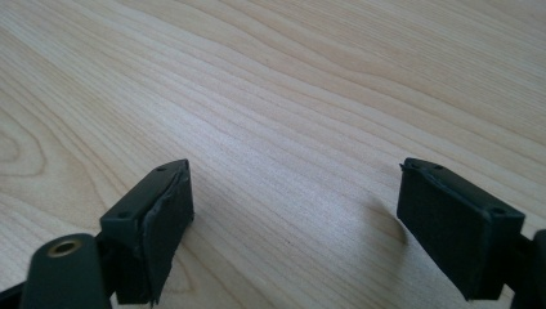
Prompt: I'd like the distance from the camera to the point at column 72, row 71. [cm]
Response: ~13.5 cm

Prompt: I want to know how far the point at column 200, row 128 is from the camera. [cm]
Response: ~12.1 cm

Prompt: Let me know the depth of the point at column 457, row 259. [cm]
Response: ~6.6 cm

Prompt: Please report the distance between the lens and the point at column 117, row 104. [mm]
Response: ~126 mm

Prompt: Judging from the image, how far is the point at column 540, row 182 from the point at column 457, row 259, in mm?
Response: ~82 mm

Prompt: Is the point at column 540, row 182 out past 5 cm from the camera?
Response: yep

